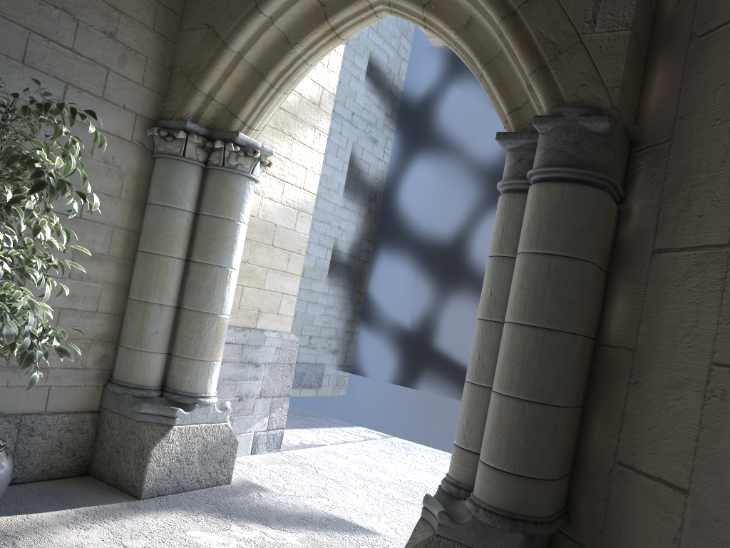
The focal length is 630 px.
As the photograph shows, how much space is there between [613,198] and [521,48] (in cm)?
60

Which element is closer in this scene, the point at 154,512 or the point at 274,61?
the point at 154,512

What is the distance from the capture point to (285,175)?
3906mm

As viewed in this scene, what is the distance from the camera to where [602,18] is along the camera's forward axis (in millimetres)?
2015

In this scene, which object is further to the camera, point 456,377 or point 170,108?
point 456,377

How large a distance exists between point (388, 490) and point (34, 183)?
8.42ft

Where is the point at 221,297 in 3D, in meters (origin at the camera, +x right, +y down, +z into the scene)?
(-0.70, -0.03, 3.06)

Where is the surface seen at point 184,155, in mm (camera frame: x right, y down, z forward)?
(-856, -702, 2993)

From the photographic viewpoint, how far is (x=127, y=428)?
9.53 ft

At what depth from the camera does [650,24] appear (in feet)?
7.18

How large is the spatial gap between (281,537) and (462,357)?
1864 mm

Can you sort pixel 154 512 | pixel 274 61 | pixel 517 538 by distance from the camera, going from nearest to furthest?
pixel 517 538, pixel 154 512, pixel 274 61

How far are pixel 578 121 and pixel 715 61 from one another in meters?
0.42

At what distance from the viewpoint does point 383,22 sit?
795cm

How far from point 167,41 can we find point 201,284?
1186 mm

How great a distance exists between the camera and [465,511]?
212 cm

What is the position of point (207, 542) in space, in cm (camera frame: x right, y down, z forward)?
(-62, 94, 248)

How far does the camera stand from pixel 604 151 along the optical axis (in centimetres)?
199

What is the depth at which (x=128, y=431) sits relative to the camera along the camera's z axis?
290cm

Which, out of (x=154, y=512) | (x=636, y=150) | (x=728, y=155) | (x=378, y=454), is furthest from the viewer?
(x=378, y=454)

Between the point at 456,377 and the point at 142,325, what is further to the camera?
the point at 456,377

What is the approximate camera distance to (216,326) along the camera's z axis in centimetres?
306

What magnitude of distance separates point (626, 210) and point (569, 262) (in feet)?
1.25
